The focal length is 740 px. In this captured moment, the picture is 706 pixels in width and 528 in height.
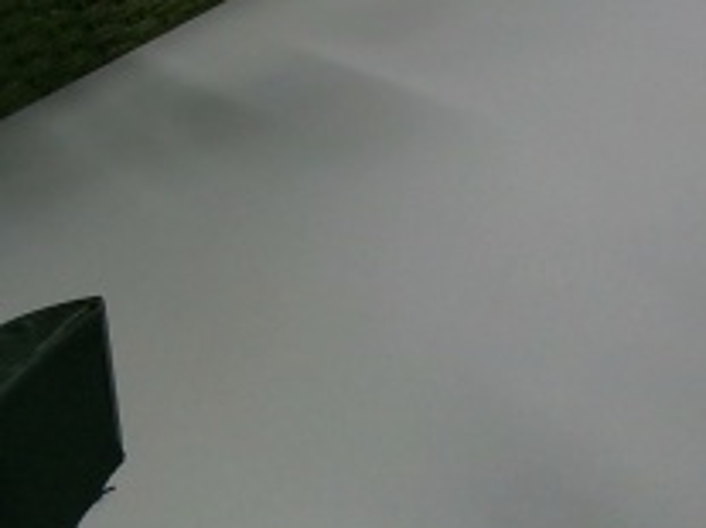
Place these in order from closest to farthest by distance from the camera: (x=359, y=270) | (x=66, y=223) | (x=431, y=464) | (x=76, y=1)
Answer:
(x=431, y=464), (x=359, y=270), (x=66, y=223), (x=76, y=1)

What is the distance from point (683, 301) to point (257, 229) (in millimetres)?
157

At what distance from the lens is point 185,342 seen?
0.829 feet

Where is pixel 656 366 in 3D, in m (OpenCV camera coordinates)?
(0.083, 0.028, 0.197)

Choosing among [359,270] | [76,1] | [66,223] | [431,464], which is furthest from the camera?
[76,1]

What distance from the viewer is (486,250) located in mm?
248

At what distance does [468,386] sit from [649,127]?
0.439 ft

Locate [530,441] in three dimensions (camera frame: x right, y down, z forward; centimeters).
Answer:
(4.6, 4.6, 19.0)

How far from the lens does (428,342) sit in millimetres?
224

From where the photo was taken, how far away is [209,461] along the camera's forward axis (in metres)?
0.213

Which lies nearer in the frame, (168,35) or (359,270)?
(359,270)

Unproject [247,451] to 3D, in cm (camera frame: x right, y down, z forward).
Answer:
(-3.0, 5.3, 21.2)

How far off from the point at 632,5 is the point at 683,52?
0.178 feet

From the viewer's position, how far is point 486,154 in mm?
287

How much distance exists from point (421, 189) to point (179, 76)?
194 mm

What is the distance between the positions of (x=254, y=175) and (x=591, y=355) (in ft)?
0.559

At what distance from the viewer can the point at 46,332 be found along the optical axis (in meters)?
0.082

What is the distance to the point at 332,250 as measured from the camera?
0.882 ft

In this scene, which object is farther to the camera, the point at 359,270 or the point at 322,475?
the point at 359,270

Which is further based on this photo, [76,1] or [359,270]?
[76,1]

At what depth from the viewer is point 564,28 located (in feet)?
1.130

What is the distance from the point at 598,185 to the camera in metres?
0.257
